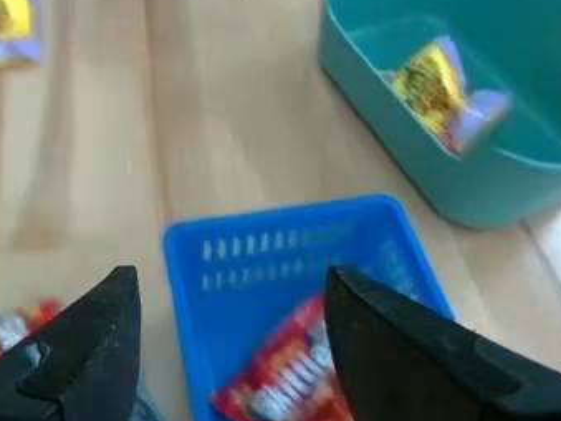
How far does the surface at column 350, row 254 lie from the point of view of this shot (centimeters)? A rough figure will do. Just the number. 29
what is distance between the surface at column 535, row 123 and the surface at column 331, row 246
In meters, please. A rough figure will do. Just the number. 0.20
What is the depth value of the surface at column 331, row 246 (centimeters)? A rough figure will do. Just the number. 28
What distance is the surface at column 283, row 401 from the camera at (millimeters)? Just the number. 246
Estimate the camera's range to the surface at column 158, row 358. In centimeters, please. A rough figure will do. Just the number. 26
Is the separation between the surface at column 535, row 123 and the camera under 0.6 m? Yes
